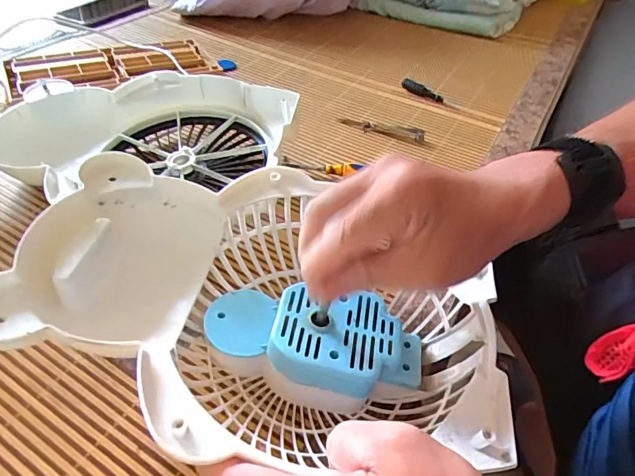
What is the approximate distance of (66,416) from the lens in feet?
1.038

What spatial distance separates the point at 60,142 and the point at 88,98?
0.194 feet

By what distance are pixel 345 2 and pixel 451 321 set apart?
0.750 metres

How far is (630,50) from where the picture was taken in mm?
1323

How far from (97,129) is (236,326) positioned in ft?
1.079

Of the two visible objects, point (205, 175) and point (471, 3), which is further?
point (471, 3)

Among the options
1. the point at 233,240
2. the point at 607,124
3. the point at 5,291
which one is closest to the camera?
the point at 5,291

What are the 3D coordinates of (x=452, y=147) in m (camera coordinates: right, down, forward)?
(0.175, -0.119, 0.593)

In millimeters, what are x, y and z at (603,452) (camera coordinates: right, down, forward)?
(209, 157, 334)

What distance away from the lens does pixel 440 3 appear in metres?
0.888

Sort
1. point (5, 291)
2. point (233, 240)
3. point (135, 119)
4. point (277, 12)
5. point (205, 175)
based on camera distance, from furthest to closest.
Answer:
1. point (277, 12)
2. point (135, 119)
3. point (205, 175)
4. point (233, 240)
5. point (5, 291)

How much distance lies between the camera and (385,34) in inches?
34.47

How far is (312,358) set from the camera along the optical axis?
30.0cm

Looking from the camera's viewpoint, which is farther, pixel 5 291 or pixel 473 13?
pixel 473 13

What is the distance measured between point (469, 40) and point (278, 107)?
1.761ft

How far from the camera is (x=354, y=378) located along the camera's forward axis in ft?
0.986

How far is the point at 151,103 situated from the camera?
20.80 inches

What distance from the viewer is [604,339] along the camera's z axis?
1.526 ft

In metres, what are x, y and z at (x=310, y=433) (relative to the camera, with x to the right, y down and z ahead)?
(-0.005, 0.136, 0.318)

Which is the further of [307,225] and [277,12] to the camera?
[277,12]

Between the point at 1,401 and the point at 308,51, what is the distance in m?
0.673

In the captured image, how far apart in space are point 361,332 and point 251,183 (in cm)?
14.5

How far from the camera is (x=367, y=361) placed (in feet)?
1.014
